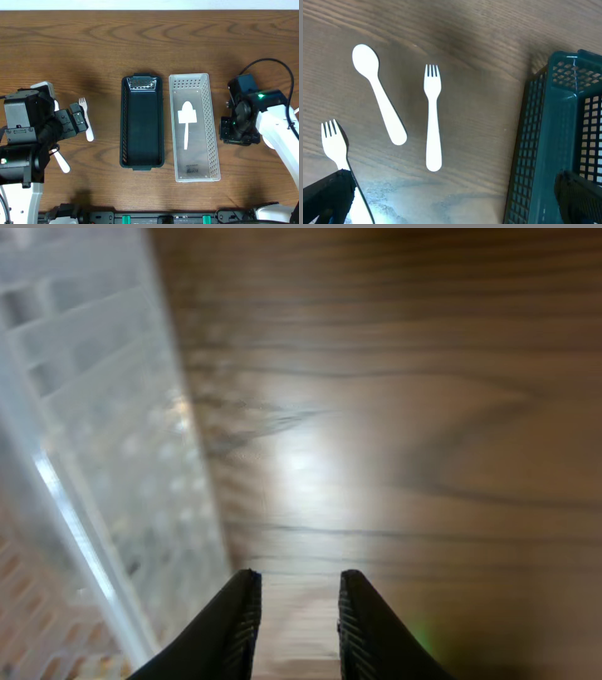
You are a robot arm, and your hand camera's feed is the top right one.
Are the gripper fingertips closer than 5 in to the spoon near (379, 95)? Write 1 for yes and 0 for no.
Answer: 0
